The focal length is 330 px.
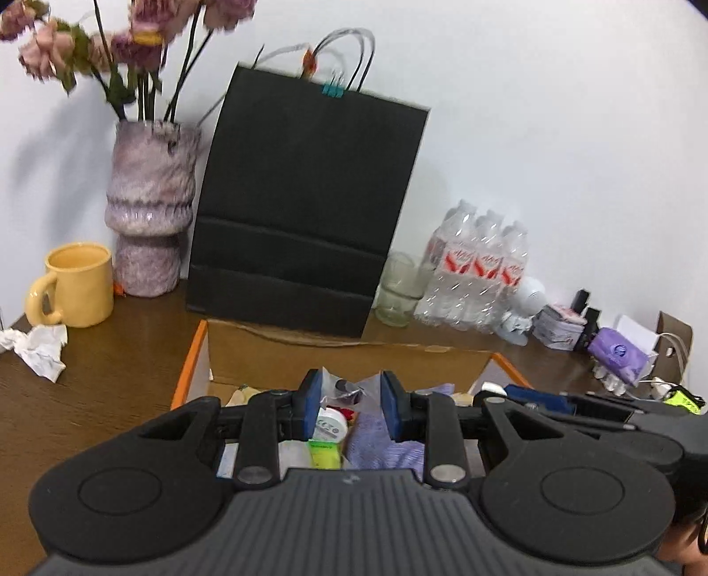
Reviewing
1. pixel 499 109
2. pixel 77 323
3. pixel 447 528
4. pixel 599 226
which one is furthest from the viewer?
pixel 599 226

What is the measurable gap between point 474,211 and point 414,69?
0.853 feet

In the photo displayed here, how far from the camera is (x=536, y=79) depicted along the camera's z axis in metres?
0.46

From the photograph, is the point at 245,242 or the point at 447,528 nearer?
the point at 447,528

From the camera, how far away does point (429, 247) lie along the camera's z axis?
1.868 feet

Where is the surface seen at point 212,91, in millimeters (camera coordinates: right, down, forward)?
(-214, -310, 400)

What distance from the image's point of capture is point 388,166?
1.274 ft

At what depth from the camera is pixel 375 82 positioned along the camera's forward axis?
1.439 feet

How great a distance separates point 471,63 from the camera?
1.443ft

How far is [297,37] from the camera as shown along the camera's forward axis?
38.5 cm

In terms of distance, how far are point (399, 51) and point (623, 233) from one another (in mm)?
718

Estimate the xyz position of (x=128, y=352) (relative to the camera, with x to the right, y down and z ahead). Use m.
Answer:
(-0.247, 0.062, 0.300)

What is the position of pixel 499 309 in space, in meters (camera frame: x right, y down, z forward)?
(0.288, 0.026, 0.607)

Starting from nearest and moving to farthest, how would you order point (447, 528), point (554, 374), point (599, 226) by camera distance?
point (447, 528) < point (554, 374) < point (599, 226)

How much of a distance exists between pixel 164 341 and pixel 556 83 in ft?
2.63

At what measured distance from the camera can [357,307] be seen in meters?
0.46

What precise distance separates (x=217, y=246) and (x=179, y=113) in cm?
23.9

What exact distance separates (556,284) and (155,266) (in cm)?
79.9

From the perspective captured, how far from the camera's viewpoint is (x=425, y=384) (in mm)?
369

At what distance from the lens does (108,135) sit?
385mm

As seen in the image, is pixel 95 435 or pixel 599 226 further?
pixel 599 226

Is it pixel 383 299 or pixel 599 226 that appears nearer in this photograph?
pixel 383 299

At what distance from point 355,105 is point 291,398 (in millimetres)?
372
